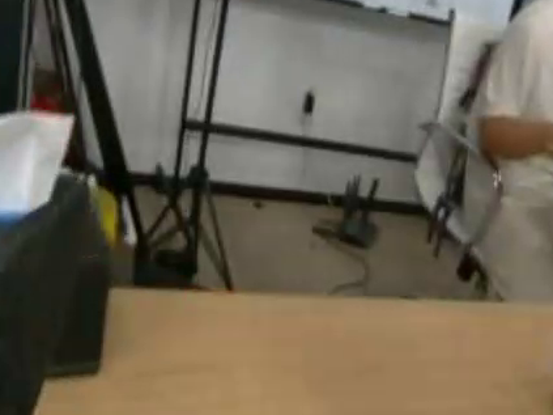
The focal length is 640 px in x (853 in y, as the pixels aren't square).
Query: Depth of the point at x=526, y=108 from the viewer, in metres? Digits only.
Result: 2.00
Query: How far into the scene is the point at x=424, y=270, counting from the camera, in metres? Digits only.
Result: 3.10
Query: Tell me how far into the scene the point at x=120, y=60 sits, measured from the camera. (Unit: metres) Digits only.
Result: 2.79
